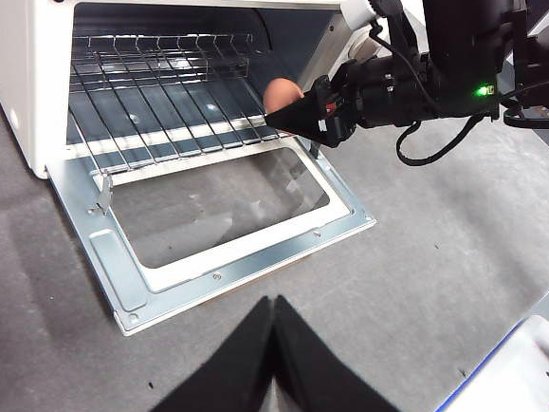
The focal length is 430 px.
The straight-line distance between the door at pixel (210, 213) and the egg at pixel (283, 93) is 14.7 cm.
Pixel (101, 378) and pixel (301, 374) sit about 29.3 cm from each other.
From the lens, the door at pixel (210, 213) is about 45.3 cm away.
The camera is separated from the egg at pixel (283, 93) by 45.0 cm.
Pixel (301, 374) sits 7.8 cm from the camera.
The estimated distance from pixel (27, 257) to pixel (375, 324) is 33.2 cm.
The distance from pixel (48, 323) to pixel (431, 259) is 43.1 cm.
